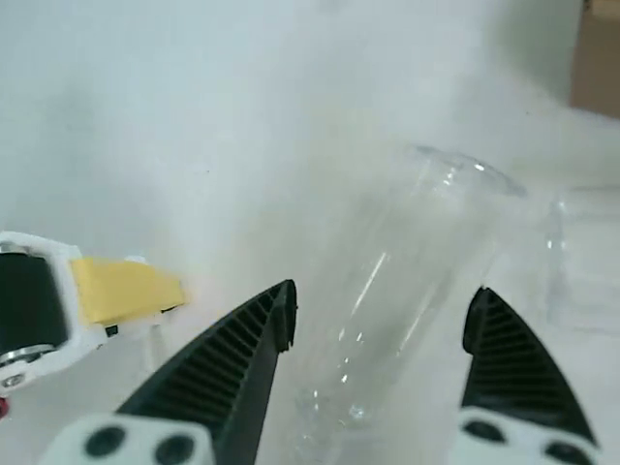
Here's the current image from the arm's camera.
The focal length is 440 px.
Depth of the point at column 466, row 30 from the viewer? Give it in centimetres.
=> It's 19.3 centimetres away.
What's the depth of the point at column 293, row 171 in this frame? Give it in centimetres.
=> Estimated at 21.4 centimetres.
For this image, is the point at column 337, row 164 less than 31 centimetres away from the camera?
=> yes
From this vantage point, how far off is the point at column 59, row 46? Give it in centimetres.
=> 31.6 centimetres or so.
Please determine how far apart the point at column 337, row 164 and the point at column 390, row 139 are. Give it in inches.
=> Looks like 1.1 inches.
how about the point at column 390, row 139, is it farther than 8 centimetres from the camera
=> yes
